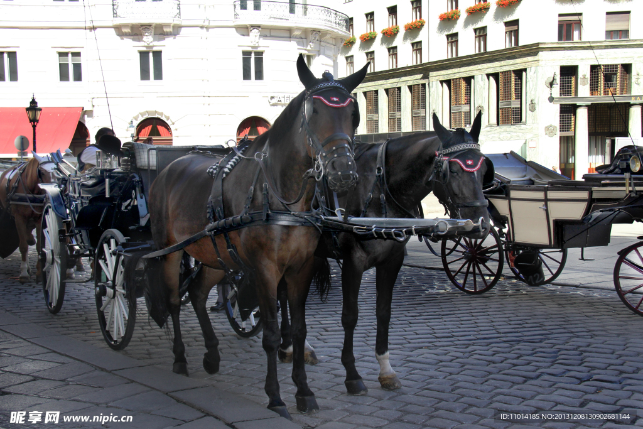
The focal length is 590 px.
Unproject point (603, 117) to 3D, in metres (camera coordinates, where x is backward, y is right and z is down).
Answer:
(-30.92, 14.89, -5.13)

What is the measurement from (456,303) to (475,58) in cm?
2866

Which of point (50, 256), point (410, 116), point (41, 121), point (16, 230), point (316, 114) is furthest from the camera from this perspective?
point (410, 116)

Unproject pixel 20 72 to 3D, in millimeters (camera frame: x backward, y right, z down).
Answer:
(-23984, -12319, -5806)

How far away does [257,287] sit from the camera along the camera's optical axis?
4.02 m

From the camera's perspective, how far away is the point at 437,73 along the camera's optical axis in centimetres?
3603

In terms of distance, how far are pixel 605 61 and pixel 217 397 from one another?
102 feet

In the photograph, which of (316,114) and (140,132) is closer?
(316,114)

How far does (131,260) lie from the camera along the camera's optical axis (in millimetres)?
5258

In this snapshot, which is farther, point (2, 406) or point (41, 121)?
point (41, 121)

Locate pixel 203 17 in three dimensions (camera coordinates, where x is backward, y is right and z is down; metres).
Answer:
(-24.48, -4.92, -8.21)

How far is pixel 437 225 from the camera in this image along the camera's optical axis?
149 inches

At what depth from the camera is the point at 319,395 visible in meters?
4.35

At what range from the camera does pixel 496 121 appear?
32906 millimetres

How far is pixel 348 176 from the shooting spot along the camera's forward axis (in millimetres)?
3352

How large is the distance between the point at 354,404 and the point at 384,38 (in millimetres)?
38349

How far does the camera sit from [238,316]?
240 inches

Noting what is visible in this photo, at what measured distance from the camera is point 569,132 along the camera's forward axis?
102 ft

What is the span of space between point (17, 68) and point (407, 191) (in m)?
24.0

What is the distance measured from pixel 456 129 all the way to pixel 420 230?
100 centimetres

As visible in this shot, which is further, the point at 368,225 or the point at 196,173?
the point at 196,173

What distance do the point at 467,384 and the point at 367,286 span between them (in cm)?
427

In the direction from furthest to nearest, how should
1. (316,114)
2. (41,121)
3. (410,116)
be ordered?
(410,116), (41,121), (316,114)
